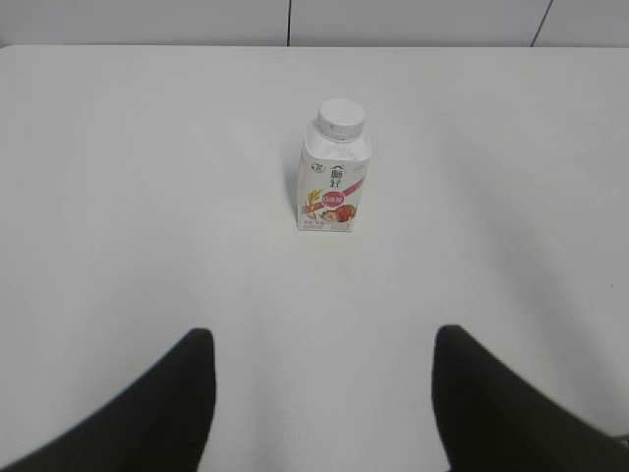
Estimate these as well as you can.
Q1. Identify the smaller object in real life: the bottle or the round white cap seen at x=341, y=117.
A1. the round white cap

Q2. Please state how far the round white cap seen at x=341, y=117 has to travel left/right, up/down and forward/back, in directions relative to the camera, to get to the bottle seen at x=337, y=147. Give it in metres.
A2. left: 0.003 m; down: 0.023 m; forward: 0.006 m

